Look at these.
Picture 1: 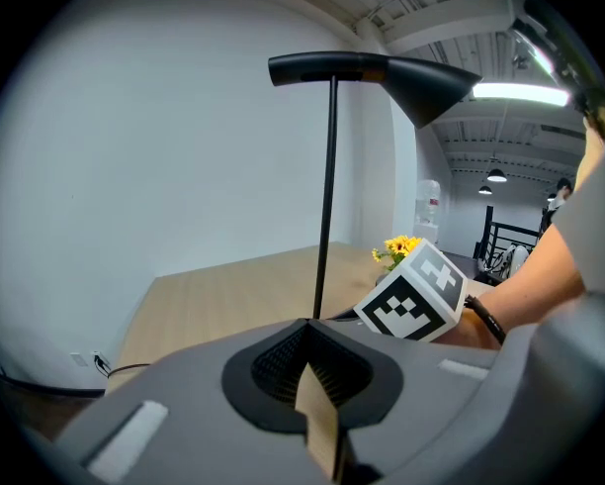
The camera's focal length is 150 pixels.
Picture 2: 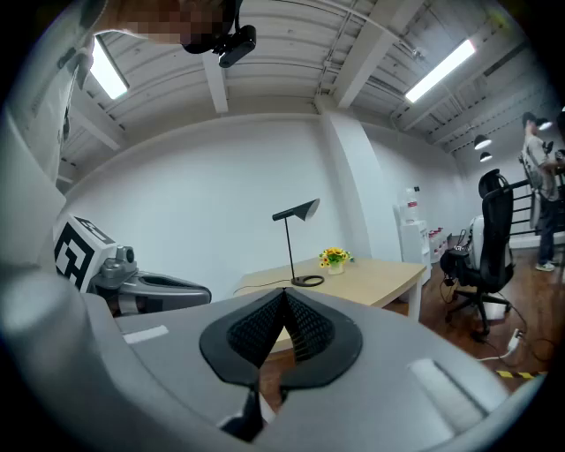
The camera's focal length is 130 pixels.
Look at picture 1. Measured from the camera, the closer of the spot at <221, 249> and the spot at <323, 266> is the spot at <323, 266>.
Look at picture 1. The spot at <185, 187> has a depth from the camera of 472 millimetres.
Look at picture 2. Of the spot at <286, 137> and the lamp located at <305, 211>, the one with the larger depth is the spot at <286, 137>.
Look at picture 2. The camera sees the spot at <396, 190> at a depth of 1747 millimetres.
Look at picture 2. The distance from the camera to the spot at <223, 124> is 1368 millimetres.
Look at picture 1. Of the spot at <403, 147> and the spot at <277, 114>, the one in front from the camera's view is the spot at <277, 114>.
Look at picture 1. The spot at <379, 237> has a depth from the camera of 1015 millimetres.
